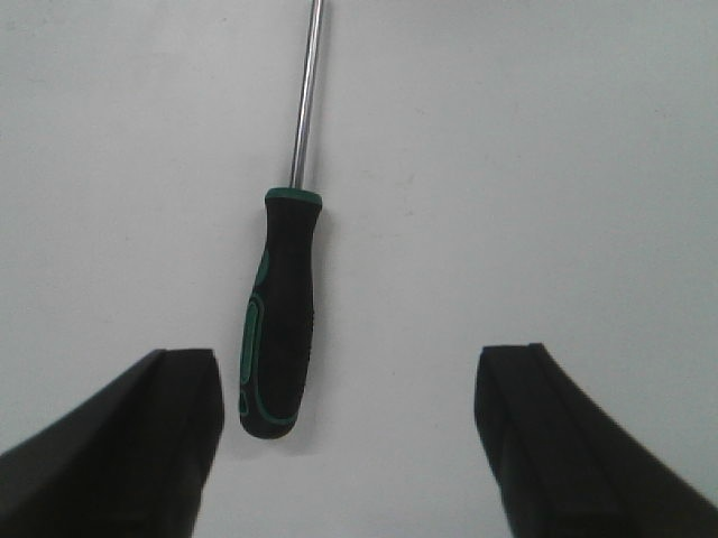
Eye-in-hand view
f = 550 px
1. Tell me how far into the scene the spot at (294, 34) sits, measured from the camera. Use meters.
0.278
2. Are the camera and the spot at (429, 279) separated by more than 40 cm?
No
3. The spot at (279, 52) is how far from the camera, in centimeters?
27.8
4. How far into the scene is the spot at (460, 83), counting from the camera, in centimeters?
26.7
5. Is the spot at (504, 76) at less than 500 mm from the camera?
Yes
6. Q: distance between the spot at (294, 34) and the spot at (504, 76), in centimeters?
10.5
